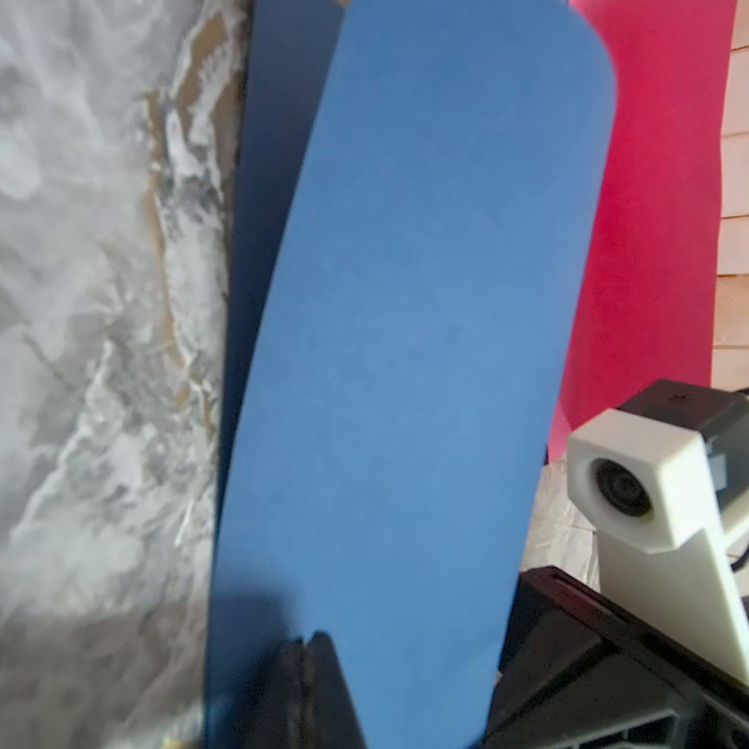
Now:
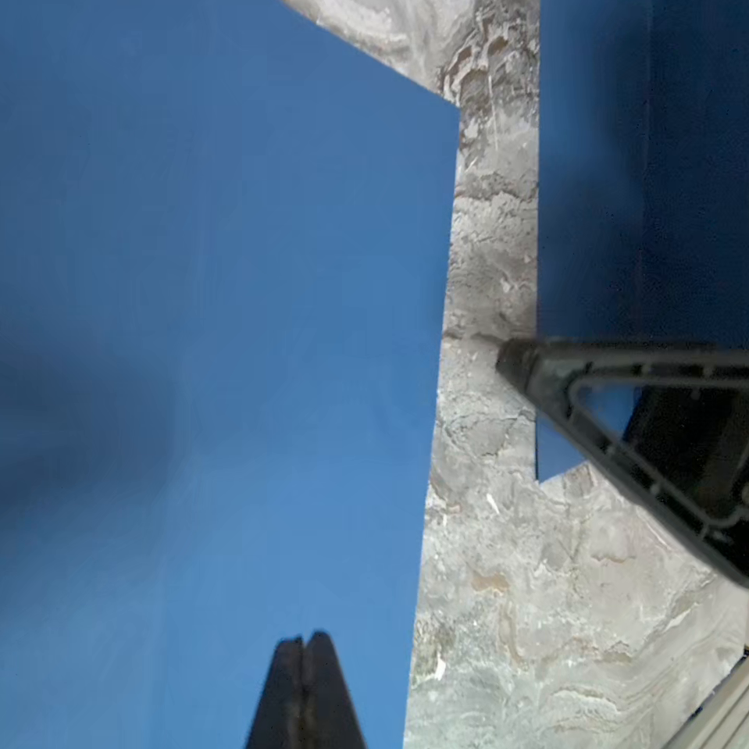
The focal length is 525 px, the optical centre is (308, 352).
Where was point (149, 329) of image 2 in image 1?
out of view
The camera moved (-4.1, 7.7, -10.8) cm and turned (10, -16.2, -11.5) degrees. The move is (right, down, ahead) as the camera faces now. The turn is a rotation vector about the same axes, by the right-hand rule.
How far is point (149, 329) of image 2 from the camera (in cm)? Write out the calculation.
In image 1: out of view, so can't triangulate
Estimated depth ≈ 12.6 cm
